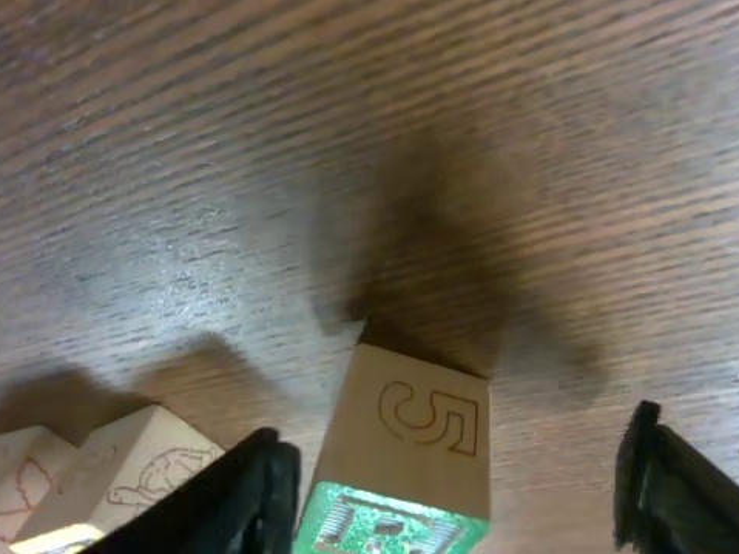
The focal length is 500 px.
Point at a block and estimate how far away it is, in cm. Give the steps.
Position in the image: (398, 499)
Endpoints: (323, 446), (488, 491)
Apparent size = √((488 - 323)² + (491 - 446)²) = 171 px
Physical size ≈ 2.9 cm
Depth = focal length · physical size / apparent size = 500 · 2.9 / 171 = 8.5 cm
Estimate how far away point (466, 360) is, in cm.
10.3
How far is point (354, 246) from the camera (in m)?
0.089
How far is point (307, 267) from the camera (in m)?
0.093
